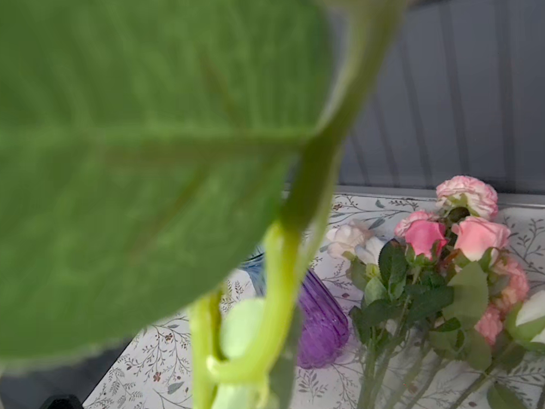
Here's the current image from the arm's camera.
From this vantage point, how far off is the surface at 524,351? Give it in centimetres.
44.6 cm.
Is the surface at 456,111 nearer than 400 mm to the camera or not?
No.
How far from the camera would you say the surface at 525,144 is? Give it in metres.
0.583 m.
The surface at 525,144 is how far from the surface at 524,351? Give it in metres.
0.274 m.
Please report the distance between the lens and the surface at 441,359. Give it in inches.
18.4 in.
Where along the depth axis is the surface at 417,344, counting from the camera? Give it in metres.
0.492 m.
